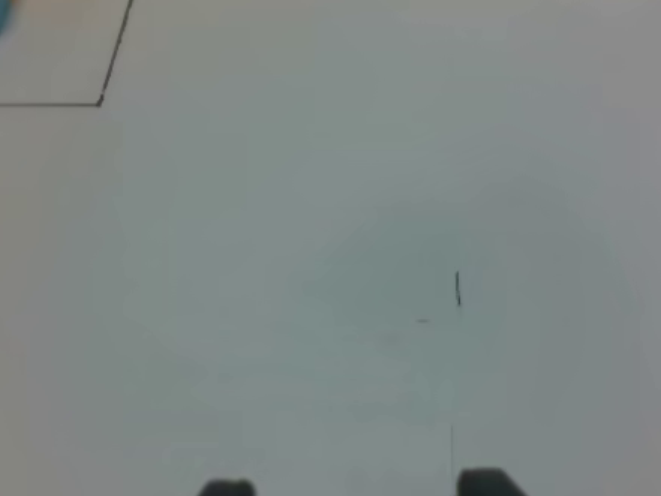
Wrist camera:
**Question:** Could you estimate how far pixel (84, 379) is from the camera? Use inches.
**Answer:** 16.3

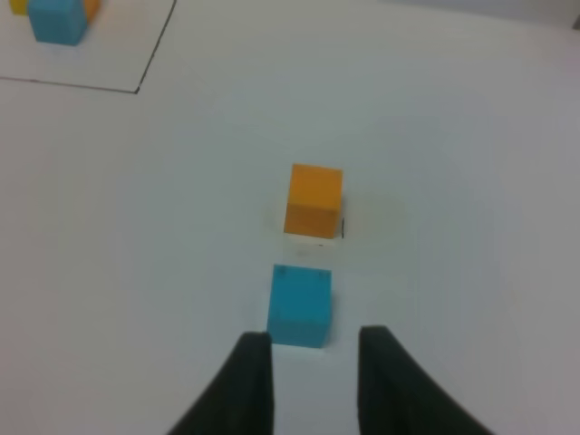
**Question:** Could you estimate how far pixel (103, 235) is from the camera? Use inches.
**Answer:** 16.6

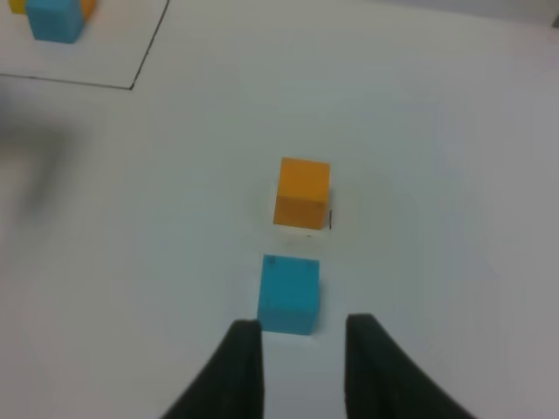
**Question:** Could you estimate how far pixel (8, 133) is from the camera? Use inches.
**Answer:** 18.6

